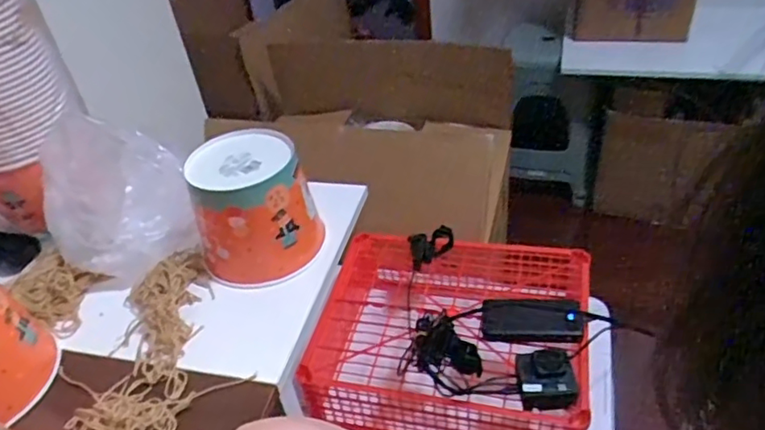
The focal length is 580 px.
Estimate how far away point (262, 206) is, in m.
0.652
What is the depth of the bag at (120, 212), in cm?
71.5
